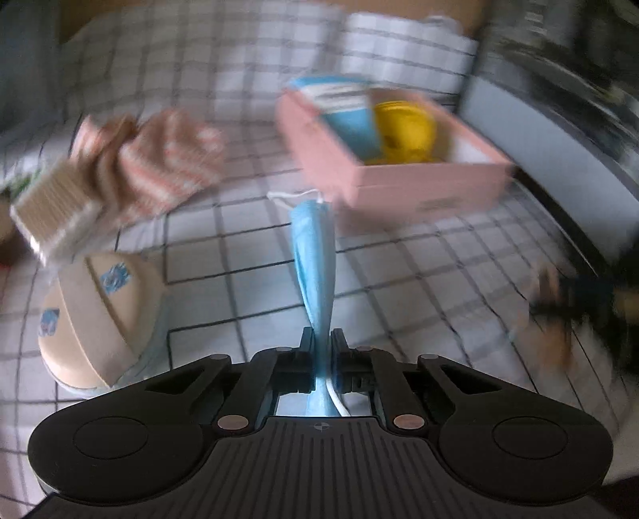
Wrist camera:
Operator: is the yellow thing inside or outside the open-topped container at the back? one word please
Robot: inside
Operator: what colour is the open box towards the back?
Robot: the open box is pink.
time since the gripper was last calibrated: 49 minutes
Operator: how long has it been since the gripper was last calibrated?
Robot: it's been 49 minutes since the gripper was last calibrated.
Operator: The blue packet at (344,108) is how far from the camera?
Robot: 10.3 inches
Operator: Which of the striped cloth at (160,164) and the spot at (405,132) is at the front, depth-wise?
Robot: the striped cloth
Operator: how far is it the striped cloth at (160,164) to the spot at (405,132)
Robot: 10.2 inches
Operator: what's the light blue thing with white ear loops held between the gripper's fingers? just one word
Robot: mask
